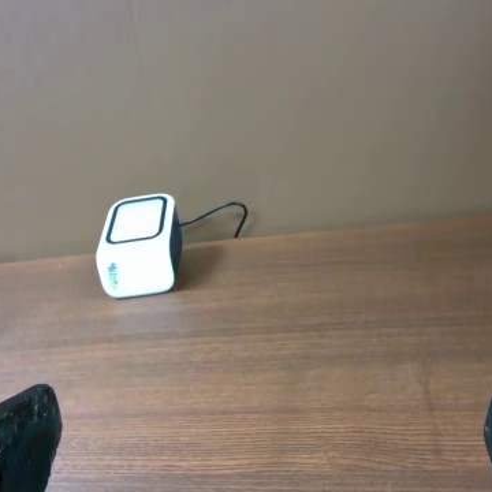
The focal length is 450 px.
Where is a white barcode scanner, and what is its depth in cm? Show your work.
Location: (142, 239)
Edge pixels: (97, 252), (181, 240)
Span in pixels = sqrt((181 - 97)**2 + (252 - 240)**2) = 85 px
Real span ~ 9.8 cm
Depth = focal length * real span / span in pixels = 450 * 9.8 / 85 = 51.9 cm
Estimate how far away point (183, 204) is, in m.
0.65
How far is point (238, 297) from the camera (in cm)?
49.8
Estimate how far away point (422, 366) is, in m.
0.36
